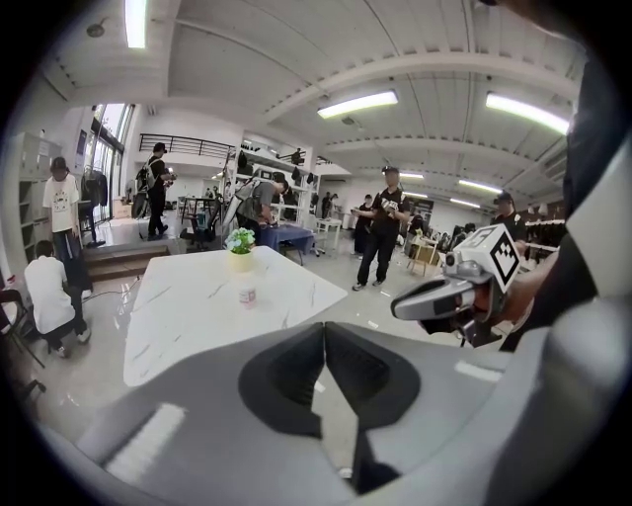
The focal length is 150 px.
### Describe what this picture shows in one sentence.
A fisheye view over a gripper shows a bright, open indoor space with a white table holding a potted plant, and several people standing or working around the room.

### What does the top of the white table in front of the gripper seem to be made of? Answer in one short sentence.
It looks like white marble or a marble-patterned material with grey veins.

### How far is the point at (219,279) located from the small tub at pixel (247,294)?
0.23 m

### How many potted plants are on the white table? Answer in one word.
One

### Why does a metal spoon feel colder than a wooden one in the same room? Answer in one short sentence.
Metal conducts heat away from your hand faster than wood does.

